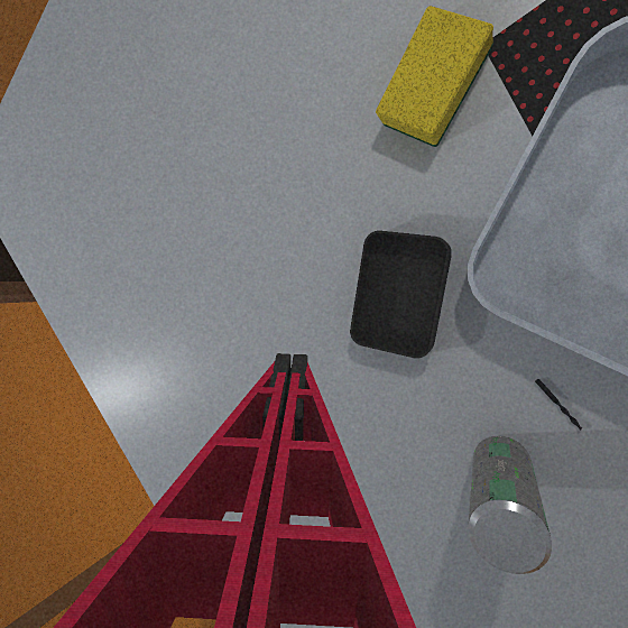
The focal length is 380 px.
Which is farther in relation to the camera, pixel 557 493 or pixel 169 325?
pixel 169 325

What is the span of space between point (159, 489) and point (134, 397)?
0.149m

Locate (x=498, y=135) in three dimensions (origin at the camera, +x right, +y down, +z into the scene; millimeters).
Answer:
(178, -173, 367)

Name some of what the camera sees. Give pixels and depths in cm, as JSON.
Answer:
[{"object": "tray", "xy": [400, 292], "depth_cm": 41.4}, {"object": "sponge", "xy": [435, 74], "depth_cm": 35.5}, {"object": "can", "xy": [507, 508], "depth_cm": 26.5}]

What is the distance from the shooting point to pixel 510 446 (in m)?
0.358

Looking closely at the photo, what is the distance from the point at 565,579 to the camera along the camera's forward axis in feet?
1.219

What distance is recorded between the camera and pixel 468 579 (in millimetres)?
410

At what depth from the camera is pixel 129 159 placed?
0.570m

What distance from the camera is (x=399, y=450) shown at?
0.431 metres

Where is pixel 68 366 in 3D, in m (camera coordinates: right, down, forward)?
(-1.286, 0.274, 1.990)

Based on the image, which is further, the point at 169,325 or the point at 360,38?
the point at 169,325

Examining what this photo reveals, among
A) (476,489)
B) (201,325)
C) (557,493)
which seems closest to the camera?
(476,489)

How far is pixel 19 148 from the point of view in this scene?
0.678 m

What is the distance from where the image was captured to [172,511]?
0.245 feet

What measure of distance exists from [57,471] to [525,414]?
2.494m

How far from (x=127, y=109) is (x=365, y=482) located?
618 millimetres

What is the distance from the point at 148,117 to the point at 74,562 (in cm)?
251.6

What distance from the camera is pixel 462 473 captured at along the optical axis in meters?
0.404
